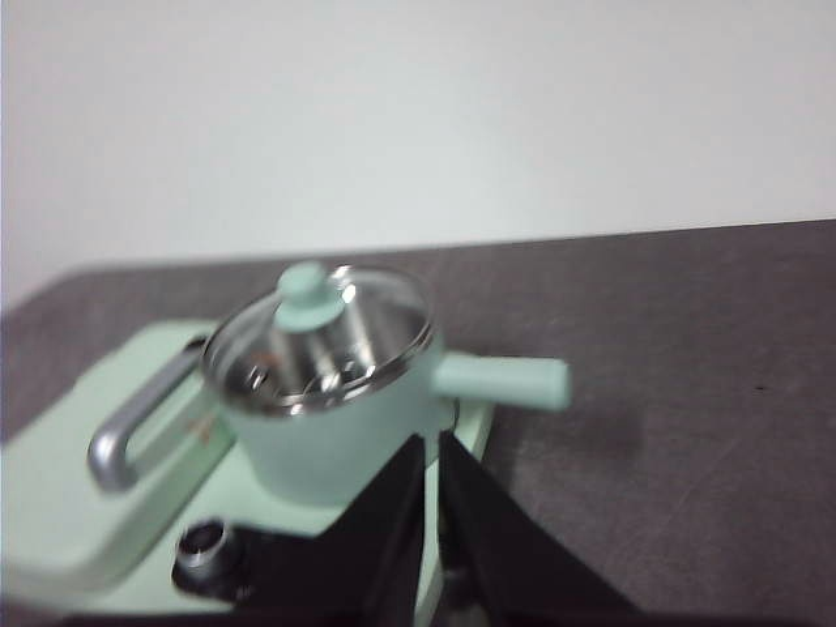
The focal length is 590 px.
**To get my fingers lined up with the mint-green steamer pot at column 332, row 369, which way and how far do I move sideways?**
Left by 74 mm.

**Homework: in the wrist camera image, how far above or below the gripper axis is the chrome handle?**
Down by 158 mm.

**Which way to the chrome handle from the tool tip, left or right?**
Left.

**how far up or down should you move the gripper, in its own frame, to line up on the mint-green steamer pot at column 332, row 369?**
Down by 132 mm.

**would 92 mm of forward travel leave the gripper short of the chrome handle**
Yes.

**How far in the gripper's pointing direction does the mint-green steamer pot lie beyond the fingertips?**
299 mm.

